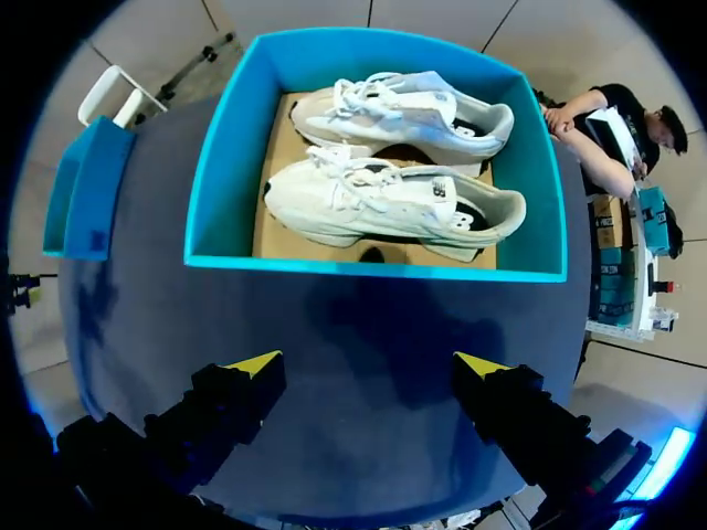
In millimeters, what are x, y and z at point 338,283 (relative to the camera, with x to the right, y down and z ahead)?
(-39, 15, 302)

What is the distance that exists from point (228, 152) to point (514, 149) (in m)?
0.363

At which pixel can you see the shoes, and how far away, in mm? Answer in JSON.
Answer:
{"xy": [386, 200], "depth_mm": 202}

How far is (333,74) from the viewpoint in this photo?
250 mm

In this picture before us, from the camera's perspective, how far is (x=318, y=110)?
0.748 ft

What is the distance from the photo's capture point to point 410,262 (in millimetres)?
308

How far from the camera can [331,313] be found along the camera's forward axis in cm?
30.2

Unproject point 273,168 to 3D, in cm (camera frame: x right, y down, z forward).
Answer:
(-13.5, -14.7, 28.8)

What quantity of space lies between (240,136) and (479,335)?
42.2 cm

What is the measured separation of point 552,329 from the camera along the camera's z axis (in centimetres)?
33.5

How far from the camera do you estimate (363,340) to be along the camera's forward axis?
305 millimetres

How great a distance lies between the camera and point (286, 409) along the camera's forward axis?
11.63 inches

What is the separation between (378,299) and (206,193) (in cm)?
23.9

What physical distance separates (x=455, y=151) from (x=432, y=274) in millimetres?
185

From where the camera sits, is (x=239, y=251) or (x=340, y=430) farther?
(x=340, y=430)

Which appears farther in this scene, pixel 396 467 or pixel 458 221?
pixel 396 467

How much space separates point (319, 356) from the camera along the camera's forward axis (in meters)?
0.300

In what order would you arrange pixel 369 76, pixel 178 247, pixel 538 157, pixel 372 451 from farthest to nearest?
1. pixel 372 451
2. pixel 178 247
3. pixel 369 76
4. pixel 538 157
